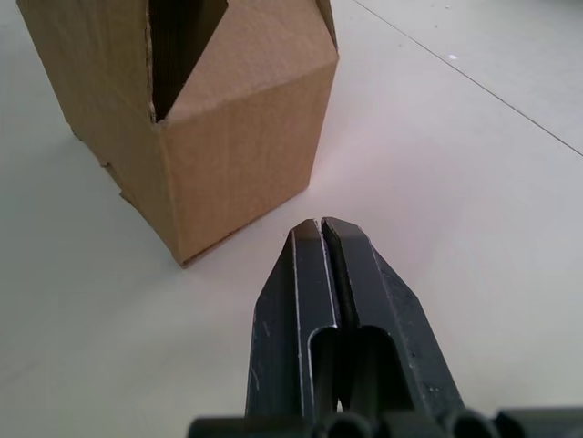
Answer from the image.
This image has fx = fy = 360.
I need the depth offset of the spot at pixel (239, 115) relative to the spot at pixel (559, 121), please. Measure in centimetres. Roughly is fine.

-12

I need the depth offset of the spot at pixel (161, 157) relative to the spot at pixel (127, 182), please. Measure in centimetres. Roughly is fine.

-4

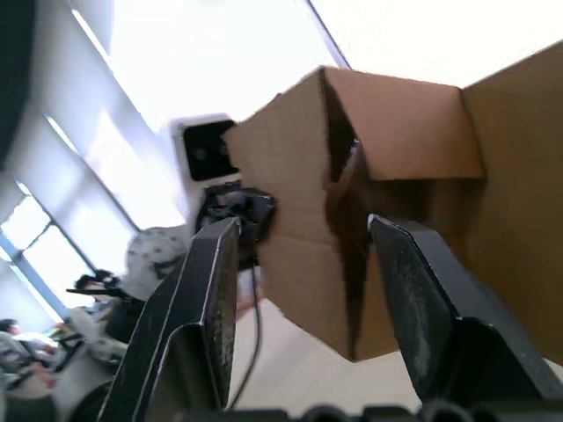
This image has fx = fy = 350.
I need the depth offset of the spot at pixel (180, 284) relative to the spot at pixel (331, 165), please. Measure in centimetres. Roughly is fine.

-4

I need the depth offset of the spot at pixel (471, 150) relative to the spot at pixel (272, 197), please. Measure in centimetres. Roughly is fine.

-3

